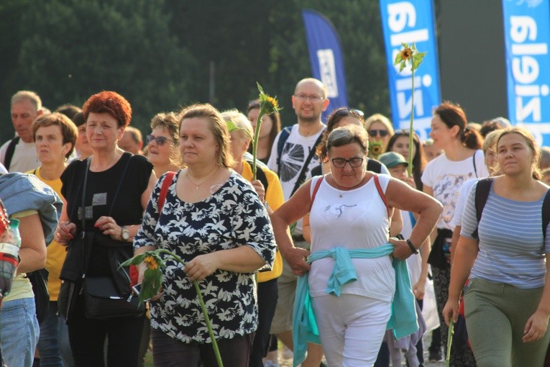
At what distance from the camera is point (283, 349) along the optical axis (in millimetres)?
19266

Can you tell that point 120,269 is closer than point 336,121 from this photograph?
Yes

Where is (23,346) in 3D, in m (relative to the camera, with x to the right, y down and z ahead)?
(-1.24, 0.80, 9.41)

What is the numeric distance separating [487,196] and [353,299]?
1.08 meters

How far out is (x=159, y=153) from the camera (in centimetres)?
1420

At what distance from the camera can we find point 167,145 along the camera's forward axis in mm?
14133

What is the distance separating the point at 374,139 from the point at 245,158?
643 cm

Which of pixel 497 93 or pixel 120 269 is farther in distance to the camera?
pixel 497 93

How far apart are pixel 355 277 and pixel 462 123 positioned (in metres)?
6.31

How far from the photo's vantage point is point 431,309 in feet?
58.2

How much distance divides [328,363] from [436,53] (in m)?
18.2

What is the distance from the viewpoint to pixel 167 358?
31.8 ft

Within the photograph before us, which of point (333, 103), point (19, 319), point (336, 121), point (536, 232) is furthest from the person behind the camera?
point (333, 103)

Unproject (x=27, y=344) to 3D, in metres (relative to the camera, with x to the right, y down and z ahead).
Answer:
(-1.22, 0.79, 9.45)

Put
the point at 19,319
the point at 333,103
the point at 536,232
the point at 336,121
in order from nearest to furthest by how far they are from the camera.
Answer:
the point at 19,319 < the point at 536,232 < the point at 336,121 < the point at 333,103

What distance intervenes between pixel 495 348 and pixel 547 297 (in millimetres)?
424

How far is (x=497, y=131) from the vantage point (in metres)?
12.3

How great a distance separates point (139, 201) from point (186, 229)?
2178 mm

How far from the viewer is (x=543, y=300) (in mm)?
11039

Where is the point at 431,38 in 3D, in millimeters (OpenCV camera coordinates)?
(2450, -2264, 29953)

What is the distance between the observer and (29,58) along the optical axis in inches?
3068

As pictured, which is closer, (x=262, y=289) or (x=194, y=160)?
(x=194, y=160)

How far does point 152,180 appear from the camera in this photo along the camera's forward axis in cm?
1170
